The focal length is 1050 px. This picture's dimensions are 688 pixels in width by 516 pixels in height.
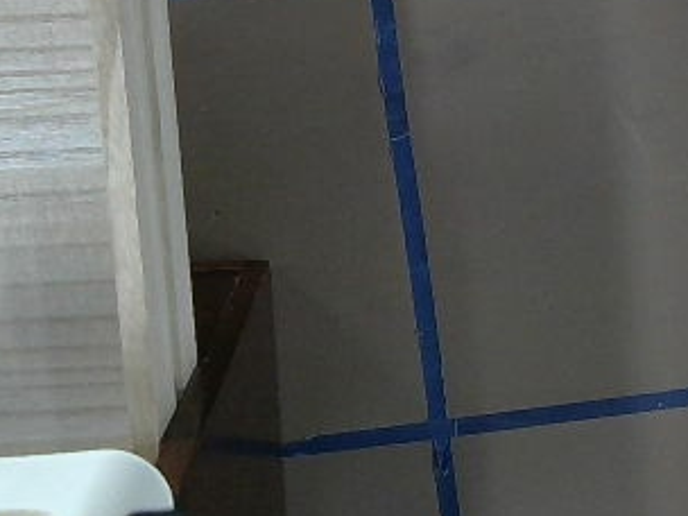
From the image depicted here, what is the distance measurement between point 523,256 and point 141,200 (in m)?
0.229

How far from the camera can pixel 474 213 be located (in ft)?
1.648

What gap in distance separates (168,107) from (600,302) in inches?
9.69

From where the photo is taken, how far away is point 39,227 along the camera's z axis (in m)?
0.390

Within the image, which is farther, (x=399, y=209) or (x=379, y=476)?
(x=379, y=476)

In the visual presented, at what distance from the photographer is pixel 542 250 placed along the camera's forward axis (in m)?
0.507

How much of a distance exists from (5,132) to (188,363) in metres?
0.106

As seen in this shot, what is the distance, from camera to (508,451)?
0.545 m

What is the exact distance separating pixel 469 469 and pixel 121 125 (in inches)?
11.79

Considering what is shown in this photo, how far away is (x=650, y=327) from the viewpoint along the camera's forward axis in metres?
0.517

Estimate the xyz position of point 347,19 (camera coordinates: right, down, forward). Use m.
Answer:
(0.001, -0.110, 0.474)

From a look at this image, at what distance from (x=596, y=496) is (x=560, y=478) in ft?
0.072

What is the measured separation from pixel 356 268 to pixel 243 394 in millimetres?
102

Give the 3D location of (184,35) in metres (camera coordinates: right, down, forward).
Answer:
(-0.074, -0.103, 0.482)

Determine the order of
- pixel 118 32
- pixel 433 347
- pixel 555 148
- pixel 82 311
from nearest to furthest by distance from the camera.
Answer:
pixel 118 32 → pixel 82 311 → pixel 555 148 → pixel 433 347

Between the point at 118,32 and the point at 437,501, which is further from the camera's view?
the point at 437,501

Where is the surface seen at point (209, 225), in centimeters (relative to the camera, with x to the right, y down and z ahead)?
(-6.5, -1.6, 51.3)

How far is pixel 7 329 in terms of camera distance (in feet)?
1.317

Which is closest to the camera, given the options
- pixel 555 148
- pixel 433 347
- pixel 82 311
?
pixel 82 311

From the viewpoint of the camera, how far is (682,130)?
0.481m

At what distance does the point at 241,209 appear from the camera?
20.06 inches

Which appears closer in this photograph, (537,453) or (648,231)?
(648,231)

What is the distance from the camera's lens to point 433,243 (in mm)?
509
